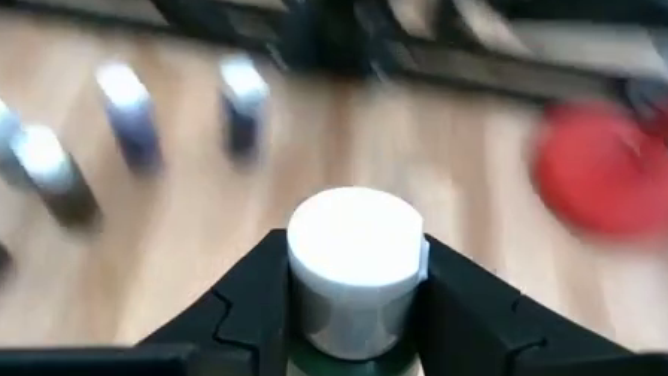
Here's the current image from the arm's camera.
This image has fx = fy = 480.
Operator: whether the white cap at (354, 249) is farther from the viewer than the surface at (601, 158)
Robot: no
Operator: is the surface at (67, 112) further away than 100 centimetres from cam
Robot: no
